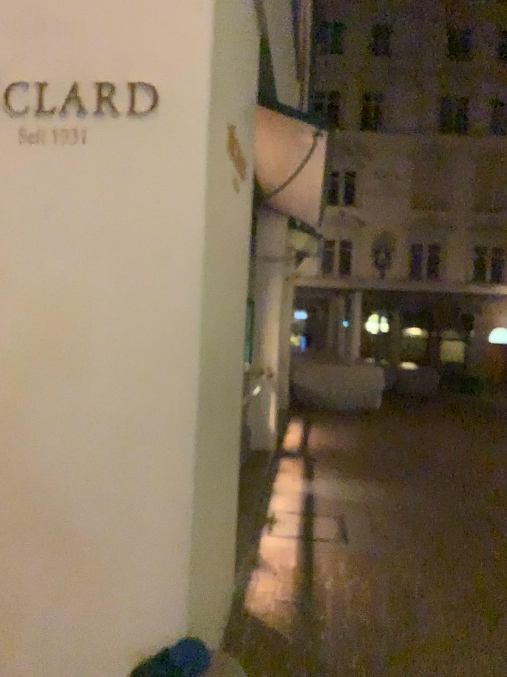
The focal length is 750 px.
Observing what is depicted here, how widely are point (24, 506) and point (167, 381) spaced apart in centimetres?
64

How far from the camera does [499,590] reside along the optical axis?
466 cm

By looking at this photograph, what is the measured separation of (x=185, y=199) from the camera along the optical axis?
2352mm

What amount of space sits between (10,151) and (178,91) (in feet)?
1.91

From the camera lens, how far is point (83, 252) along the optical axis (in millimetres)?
2404

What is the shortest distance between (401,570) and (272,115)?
2.86 meters

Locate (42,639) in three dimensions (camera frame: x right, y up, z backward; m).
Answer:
(-0.70, -0.99, -2.46)

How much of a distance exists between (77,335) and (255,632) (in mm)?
2013

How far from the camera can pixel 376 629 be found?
388 cm

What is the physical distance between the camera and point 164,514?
2415mm

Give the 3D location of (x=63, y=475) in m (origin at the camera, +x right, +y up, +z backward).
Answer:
(-0.62, -0.45, -2.44)

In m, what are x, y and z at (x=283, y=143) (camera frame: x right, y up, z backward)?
(0.16, 1.08, -4.22)

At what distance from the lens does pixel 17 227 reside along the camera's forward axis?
244 cm

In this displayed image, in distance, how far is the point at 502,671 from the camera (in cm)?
358

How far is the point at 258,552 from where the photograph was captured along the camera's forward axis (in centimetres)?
480

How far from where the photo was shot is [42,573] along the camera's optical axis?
2.46 meters

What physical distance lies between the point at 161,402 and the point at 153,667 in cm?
80

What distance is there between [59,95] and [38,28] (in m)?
0.22
